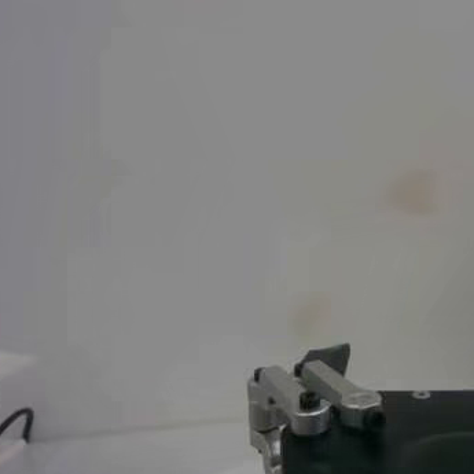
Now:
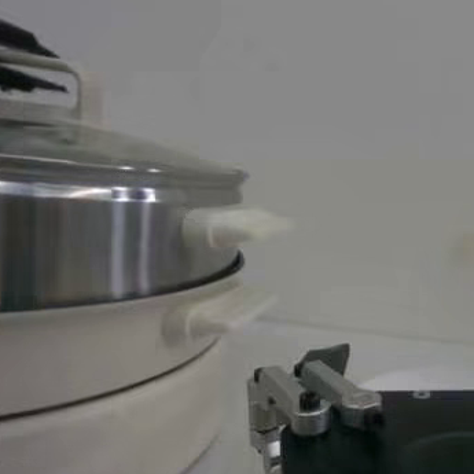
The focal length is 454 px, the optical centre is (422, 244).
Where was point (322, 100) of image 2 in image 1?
[127, 187]
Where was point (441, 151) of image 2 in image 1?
[264, 221]
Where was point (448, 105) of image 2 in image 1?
[264, 175]
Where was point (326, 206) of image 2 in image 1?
[148, 295]
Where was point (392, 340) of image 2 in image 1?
[241, 421]
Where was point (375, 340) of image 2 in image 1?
[221, 426]
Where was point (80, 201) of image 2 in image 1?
out of view
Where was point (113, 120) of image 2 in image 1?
out of view
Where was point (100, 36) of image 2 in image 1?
out of view
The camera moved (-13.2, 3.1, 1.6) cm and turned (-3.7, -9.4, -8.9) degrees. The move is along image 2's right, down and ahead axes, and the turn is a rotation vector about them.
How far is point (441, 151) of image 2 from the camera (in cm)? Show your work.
Match in image 1: (264, 221)
Lens distortion: small
Corrected for the turn = (264, 221) rotated by (3.7, 9.4, 8.9) degrees = (350, 175)
Parallax in x = 350 − 441 = -91 px
Pixels from centre = 350 − 422 = -72 px
Depth = (focal length × move right − pixels from centre × move ahead) / parallax = (454 × (-13.2) − (-72) × 1.6) / (-91) = (-5992.8 − (-115.2)) / (-91) = -5877.6 / (-91) = 64.6 cm
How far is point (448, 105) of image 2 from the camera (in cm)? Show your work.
Match in image 1: (264, 175)
Lens distortion: small
Corrected for the turn = (264, 175) rotated by (3.7, 9.4, 8.9) degrees = (356, 131)
Parallax in x = 356 − 448 = -92 px
Pixels from centre = 356 − 422 = -66 px
Depth = (focal length × move right − pixels from centre × move ahead) / parallax = (454 × (-13.2) − (-66) × 1.6) / (-92) = (-5992.8 − (-105.6)) / (-92) = -5887.2 / (-92) = 64.0 cm
